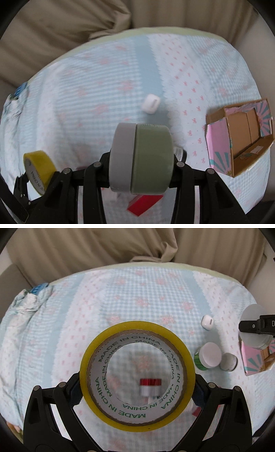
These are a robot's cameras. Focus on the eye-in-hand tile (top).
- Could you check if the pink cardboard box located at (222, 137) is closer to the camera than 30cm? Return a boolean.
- True
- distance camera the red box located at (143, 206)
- Roughly 20.1cm.
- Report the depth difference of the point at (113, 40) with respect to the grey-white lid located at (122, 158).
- Roughly 32.0cm.
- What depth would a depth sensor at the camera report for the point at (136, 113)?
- Roughly 29.6cm.
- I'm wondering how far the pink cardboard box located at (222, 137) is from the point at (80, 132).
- Roughly 39.7cm.
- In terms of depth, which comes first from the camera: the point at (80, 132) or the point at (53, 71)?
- The point at (80, 132).
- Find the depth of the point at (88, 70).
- Roughly 35.9cm.
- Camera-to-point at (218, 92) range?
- Roughly 27.7cm.
